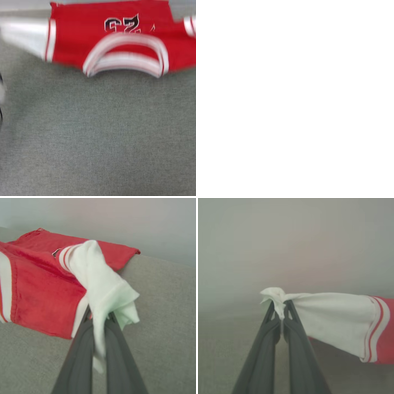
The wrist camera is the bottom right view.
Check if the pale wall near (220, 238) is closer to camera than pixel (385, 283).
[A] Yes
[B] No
A

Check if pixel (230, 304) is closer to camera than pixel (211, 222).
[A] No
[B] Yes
A

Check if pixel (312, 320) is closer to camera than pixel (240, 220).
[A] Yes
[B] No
A

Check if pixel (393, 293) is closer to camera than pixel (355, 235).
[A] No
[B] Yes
A

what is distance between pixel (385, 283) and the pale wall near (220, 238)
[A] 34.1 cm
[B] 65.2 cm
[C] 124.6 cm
B

